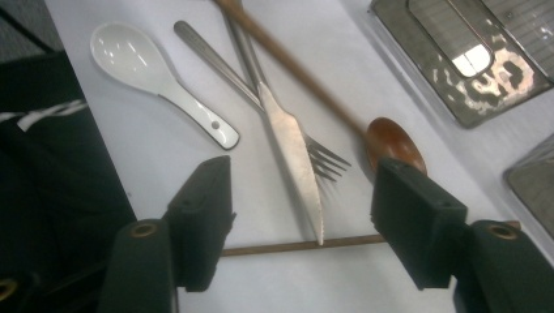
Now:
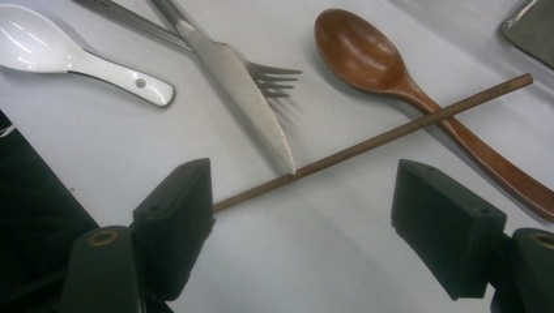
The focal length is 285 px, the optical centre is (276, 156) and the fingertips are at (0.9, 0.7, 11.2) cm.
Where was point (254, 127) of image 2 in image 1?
[298, 194]
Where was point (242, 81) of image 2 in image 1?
[299, 152]
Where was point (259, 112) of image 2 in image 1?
[306, 184]
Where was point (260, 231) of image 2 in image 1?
[277, 281]
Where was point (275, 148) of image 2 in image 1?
[311, 217]
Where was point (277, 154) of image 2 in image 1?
[310, 223]
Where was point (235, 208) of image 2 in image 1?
[263, 255]
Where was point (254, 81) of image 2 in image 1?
[308, 155]
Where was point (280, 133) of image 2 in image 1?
[318, 207]
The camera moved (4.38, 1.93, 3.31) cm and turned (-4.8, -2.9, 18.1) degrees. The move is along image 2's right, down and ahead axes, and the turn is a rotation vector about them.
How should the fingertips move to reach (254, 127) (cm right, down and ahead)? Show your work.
In image 1: (298, 194)
Lens distortion: small
Corrected for the turn = (298, 194) rotated by (4.8, 2.9, -18.1) degrees = (319, 160)
Disparity in x = 319 - 254 = 65 px
Pixels from centre = 319 - 276 = 43 px
Depth = (focal length · move right - pixels from centre · move ahead) / disparity = (285 · 4.38 - 43 · 3.31) / 65 = (1248.3 - 142.33) / 65 = 1105.97 / 65 = 17.0 cm
Right of the camera = (x - centre x) · depth / focal length = (254 - 276) · 17.0 / 285 = -1.3 cm
Down from the camera = (y - centre y) · depth / focal length = (127 - 156) · 17.0 / 285 = -1.7 cm
From the fingertips = (right, down, depth) - fingertips = (-1.3, -1.7, 17.0) - (0.9, 0.7, 11.2) = (-2.2, -2.4, 5.8) cm
Is that point where the fingertips would close? no
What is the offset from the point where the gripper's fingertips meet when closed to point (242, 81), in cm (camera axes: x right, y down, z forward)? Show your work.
In image 1: (299, 152)
Lens distortion: small
Corrected for the turn = (299, 152) rotated by (4.8, 2.9, -18.1) degrees = (307, 119)
Disparity in x = 307 - 242 = 65 px
Pixels from centre = 307 - 276 = 31 px
Depth = (focal length · move right - pixels from centre · move ahead) / disparity = (285 · 4.38 - 31 · 3.31) / 65 = (1248.3 - 102.61) / 65 = 1145.69 / 65 = 17.6 cm
Right of the camera = (x - centre x) · depth / focal length = (242 - 276) · 17.6 / 285 = -2.1 cm
Down from the camera = (y - centre y) · depth / focal length = (81 - 156) · 17.6 / 285 = -4.6 cm
From the fingertips = (right, down, depth) - fingertips = (-2.1, -4.6, 17.6) - (0.9, 0.7, 11.2) = (-3.0, -5.3, 6.4) cm
Is that point where the fingertips would close? no
